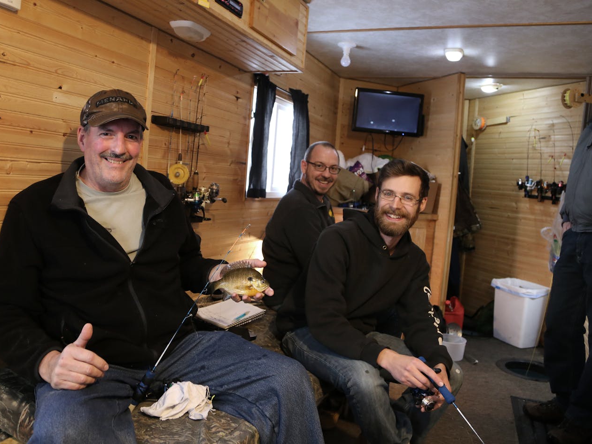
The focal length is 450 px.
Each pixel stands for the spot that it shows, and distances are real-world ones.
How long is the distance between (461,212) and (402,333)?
120 inches

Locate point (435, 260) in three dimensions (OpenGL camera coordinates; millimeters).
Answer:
(1470, -401, -4732)

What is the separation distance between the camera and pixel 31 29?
5.80ft

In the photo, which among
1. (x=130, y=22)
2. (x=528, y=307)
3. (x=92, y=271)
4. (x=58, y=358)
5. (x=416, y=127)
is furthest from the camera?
(x=416, y=127)

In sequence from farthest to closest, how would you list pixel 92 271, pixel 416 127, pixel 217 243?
pixel 416 127, pixel 217 243, pixel 92 271

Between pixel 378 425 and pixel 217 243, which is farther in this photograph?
pixel 217 243

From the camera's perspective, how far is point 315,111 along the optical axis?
456cm

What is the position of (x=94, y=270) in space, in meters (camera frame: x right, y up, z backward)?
(-0.69, -0.16, -1.53)

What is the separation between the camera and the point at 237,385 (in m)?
1.59

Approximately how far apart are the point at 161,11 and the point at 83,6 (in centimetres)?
34

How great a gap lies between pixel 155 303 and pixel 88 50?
3.90 feet

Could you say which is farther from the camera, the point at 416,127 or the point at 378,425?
the point at 416,127

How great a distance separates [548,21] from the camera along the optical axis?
3157mm

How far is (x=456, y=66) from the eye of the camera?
4376mm

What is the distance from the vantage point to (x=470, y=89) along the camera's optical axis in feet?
16.5

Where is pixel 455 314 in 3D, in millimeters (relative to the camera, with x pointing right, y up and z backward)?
(1514, -876, -4244)

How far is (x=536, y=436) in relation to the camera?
2.46 meters

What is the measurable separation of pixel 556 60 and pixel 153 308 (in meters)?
4.04

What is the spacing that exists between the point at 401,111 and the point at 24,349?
4.29 m

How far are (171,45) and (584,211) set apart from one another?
7.85 feet

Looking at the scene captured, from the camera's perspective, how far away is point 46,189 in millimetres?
1576

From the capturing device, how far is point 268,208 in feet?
13.2

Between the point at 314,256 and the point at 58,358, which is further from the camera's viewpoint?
the point at 314,256
